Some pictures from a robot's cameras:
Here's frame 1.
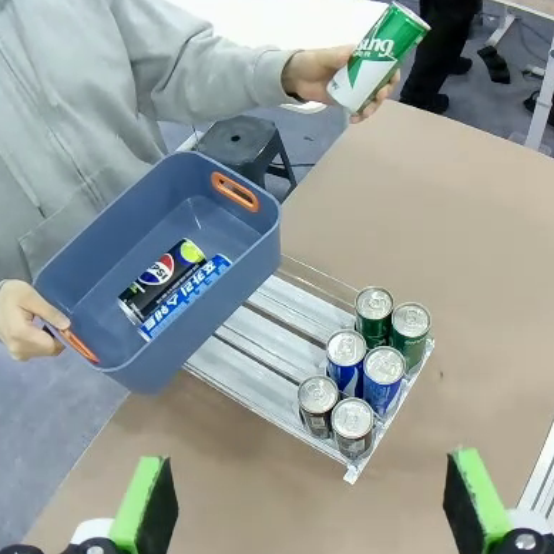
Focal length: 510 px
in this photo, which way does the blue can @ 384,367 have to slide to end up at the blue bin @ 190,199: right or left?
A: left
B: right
A
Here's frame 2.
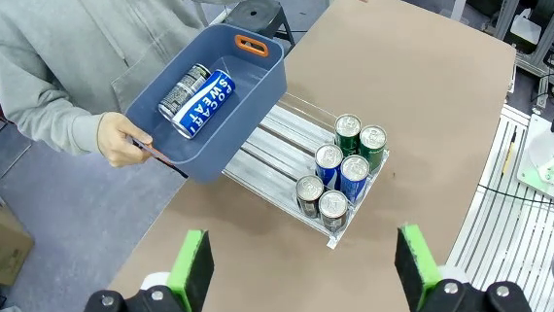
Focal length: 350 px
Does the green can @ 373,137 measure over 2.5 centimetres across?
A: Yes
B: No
A
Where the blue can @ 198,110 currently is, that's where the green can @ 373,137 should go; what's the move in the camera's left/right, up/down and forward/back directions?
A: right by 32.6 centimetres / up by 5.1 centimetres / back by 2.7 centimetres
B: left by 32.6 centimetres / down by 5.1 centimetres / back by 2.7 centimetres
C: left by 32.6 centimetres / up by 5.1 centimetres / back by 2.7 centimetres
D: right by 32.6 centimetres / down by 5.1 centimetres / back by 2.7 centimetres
C
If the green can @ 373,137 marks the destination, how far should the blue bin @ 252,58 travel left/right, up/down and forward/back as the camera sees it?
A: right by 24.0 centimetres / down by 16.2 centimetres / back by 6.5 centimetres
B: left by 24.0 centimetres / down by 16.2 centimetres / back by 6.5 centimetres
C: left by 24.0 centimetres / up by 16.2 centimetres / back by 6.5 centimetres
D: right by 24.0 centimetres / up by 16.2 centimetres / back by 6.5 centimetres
A
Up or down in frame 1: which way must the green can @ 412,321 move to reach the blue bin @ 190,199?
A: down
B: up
B
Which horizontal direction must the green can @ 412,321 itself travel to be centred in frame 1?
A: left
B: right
A
